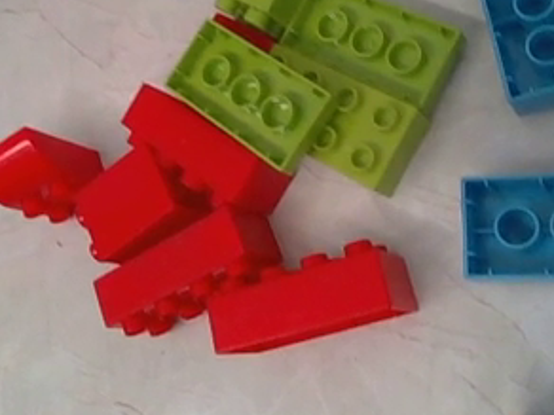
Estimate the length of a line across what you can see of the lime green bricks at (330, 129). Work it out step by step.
Physical size ≈ 3.1 cm
Endpoints: (316, 158), (355, 80)
Size in the image = sqrt((355 - 316)^2 + (158 - 80)^2) = 87 px
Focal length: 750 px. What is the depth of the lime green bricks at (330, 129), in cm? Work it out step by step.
Depth = focal length * physical size / size in the image = 750 * 3.1 / 87 = 26.7 cm
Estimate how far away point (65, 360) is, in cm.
31.6
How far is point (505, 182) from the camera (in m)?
0.228
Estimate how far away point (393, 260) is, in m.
0.245
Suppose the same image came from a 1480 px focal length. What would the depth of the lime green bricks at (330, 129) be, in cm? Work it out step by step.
Depth = focal length * physical size / size in the image = 1480 * 3.1 / 87 = 52.7 cm
